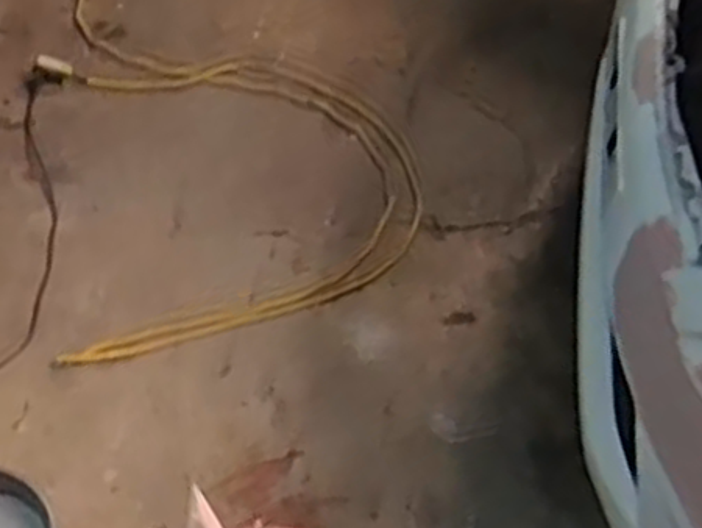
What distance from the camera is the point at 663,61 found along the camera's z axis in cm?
156.0

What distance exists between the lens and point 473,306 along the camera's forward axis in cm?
205.0

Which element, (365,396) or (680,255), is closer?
(680,255)

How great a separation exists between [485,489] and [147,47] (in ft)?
4.21

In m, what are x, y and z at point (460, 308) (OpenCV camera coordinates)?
(0.211, 0.083, 2.051)

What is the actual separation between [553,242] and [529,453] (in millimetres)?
482

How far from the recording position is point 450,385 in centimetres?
193.4

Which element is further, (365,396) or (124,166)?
(124,166)

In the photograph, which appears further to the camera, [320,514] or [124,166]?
[124,166]

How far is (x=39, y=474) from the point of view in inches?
67.70

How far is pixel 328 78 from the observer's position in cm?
239.6

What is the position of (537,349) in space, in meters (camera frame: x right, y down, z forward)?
(0.341, 0.153, 1.968)

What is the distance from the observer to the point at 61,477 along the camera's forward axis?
5.630ft

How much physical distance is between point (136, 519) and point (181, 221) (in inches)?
25.57

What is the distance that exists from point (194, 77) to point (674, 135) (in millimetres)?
1249

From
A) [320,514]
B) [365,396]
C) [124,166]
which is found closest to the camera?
[320,514]

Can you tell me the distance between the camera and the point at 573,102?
2462mm

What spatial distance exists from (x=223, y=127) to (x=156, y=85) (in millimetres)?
209

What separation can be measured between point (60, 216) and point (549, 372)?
3.268 feet

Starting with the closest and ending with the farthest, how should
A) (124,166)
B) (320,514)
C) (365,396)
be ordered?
(320,514), (365,396), (124,166)

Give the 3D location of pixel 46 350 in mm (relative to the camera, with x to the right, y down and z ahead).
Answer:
(-559, 158, 1869)

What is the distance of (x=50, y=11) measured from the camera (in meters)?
2.43

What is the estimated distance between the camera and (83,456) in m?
1.75
